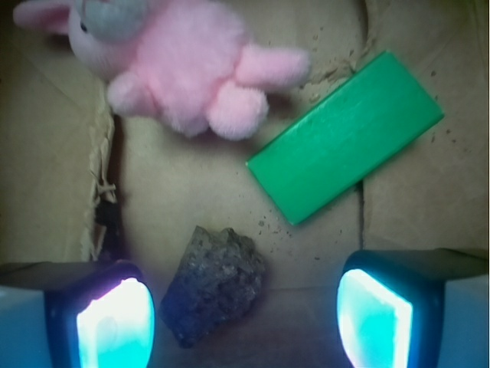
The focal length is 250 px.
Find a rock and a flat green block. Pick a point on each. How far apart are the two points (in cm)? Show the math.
Rock: at (217, 283), depth ~ 8.4 cm
Flat green block: at (345, 146), depth ~ 8.2 cm
Difference across the image ~ 6.2 cm
Depth difference = 8.4 - 8.2 = 0.2 cm
Total distance = sqrt(difference across the image**2 + depth difference**2) = sqrt(6.2**2 + 0.2**2) = 6.2 cm
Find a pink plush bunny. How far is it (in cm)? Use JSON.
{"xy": [184, 60], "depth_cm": 7.3}
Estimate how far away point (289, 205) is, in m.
0.087
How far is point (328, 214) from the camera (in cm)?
10.2
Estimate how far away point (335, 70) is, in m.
0.096
